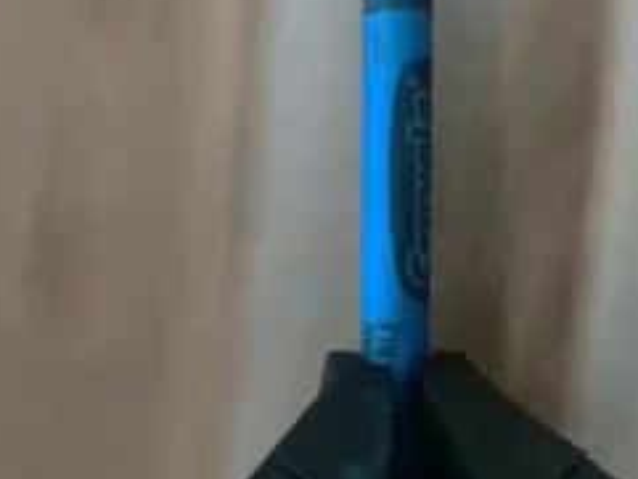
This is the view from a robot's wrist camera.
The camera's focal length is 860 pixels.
Prompt: Please determine how far apart the held blue crayon at 395,165 and point 46,115 are. Tell me briefly.
Response: Best guess: 1.8 in.

Prompt: Give me the direct distance from point 244,448 to point 11,125. Tell me briefly.
Response: I get 2.0 in.

Prompt: Measure the straight-line distance from point 154,273 to point 512,459. Tell me briefly.
Response: About 2.1 in, straight-line.

Prompt: Figure out whether the held blue crayon at 395,165 or point 512,459 is nearer the camera. Tell me briefly.
Response: Point 512,459 is in front.

Prompt: Find the depth of point 154,273. Tell me briefly.
Response: 4.4 in.

